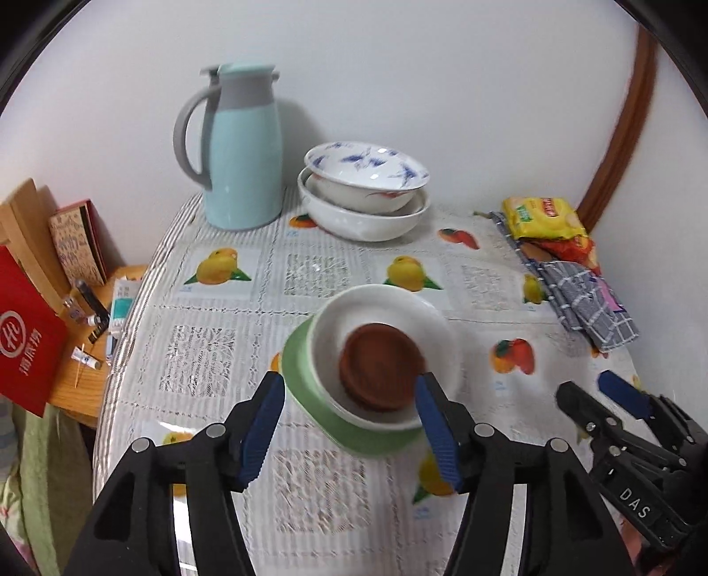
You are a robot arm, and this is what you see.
How far is the surface at (x=418, y=116) away from the surface at (x=513, y=122) (mm)? Answer: 213 mm or so.
From the camera's point of view, which is nearer: the surface at (x=519, y=147) or the surface at (x=382, y=203)? Answer: The surface at (x=382, y=203), by the look of it.
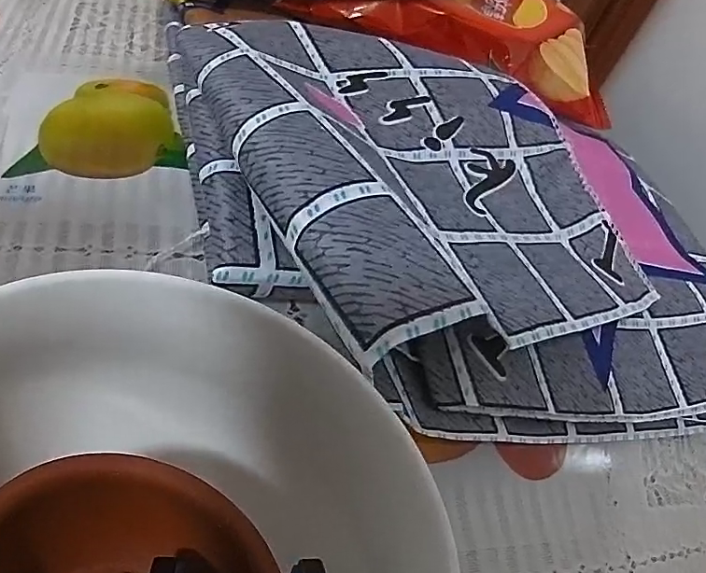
How far is the surface at (x=82, y=321) away from the surface at (x=162, y=156) (mm)? Answer: 136 mm or so.
From the camera's point of view, which is nearer: the surface at (x=162, y=156) or the surface at (x=254, y=501)? Answer: The surface at (x=254, y=501), by the look of it.
